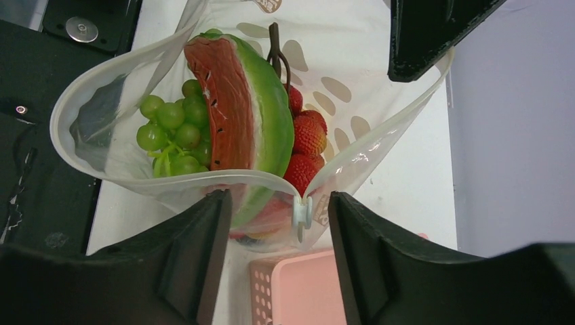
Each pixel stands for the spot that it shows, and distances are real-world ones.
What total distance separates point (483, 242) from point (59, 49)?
826 millimetres

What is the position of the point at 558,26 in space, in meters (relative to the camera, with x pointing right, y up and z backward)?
(0.581, 0.288, -0.620)

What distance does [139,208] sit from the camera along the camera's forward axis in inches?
12.90

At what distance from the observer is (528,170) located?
0.609m

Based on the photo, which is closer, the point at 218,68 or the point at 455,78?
the point at 218,68

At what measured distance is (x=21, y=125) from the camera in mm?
283

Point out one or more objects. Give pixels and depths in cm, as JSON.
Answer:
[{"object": "zipper", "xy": [303, 212], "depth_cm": 13.7}]

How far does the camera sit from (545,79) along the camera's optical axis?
61.9cm

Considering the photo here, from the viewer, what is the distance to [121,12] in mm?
351

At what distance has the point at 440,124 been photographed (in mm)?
709

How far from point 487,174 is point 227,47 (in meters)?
0.712

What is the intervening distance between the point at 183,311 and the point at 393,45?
0.149 metres

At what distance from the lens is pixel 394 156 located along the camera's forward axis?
23.21 inches

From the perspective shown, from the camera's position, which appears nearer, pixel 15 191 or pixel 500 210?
pixel 15 191

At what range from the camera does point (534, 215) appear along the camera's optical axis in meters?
0.585

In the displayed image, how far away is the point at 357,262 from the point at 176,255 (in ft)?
0.187

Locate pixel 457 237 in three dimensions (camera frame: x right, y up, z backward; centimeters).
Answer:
(39.1, -17.3, -66.3)

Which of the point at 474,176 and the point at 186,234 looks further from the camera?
the point at 474,176
